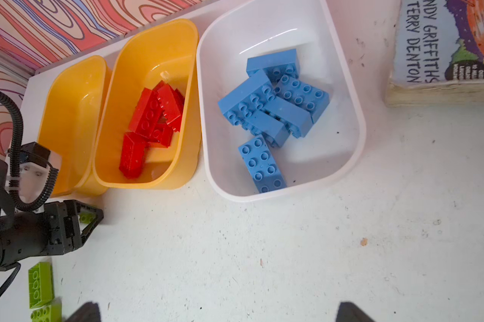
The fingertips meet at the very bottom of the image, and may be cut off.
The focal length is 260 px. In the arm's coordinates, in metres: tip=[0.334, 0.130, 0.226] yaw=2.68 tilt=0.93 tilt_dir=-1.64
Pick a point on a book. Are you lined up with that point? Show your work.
Book: at (437, 44)
Going straight down, the gripper lands at: (302, 288)
Offset right in the image ≈ 0.161 m
Offset up in the image ≈ 0.213 m
Image right, in the arm's axes = (cos(yaw), sin(yaw)) = (cos(2.68), sin(2.68)) = (-0.895, 0.445)
Image up, in the arm's axes = (-sin(yaw), cos(yaw)) = (-0.445, -0.895)
Move = offset right * image right + offset up * image up = 0.161 * (-0.895, 0.445) + 0.213 * (-0.445, -0.895) = (-0.239, -0.119) m
Target = tip + move = (0.334, 0.130) + (-0.239, -0.119) = (0.095, 0.011) m
Length of the move = sqrt((-0.239)^2 + (-0.119)^2) = 0.267 m
Lined up (within 0.02 m)? 0.267 >= 0.02, so no
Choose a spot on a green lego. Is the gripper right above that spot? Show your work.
Green lego: at (87, 218)
Going straight down, the gripper lands at: (302, 288)
Offset right in the image ≈ -0.319 m
Offset up in the image ≈ 0.097 m
Image right, in the arm's axes = (cos(yaw), sin(yaw)) = (cos(2.68), sin(2.68)) = (-0.895, 0.445)
Image up, in the arm's axes = (-sin(yaw), cos(yaw)) = (-0.445, -0.895)
Move = offset right * image right + offset up * image up = -0.319 * (-0.895, 0.445) + 0.097 * (-0.445, -0.895) = (0.242, -0.229) m
Target = tip + move = (0.334, 0.130) + (0.242, -0.229) = (0.576, -0.099) m
Length of the move = sqrt(0.242^2 + (-0.229)^2) = 0.333 m
Lined up (within 0.02 m)? 0.333 >= 0.02, so no
